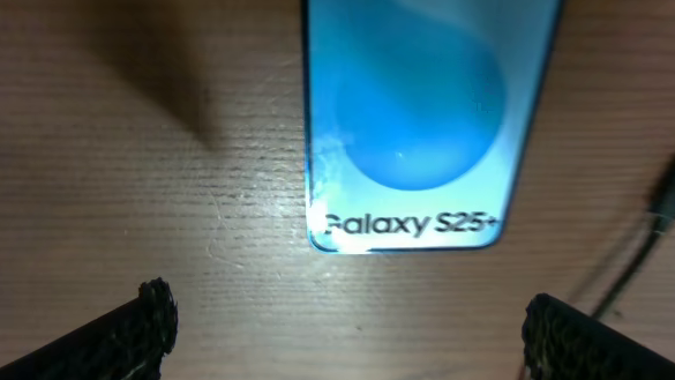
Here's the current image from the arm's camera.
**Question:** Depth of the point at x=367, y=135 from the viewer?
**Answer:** 12 centimeters.

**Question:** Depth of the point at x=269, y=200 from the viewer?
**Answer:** 14 centimeters.

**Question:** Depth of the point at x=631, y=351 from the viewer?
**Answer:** 6 centimeters.

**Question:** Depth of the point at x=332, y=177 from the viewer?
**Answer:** 13 centimeters.

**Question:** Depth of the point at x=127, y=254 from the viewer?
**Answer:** 15 centimeters.

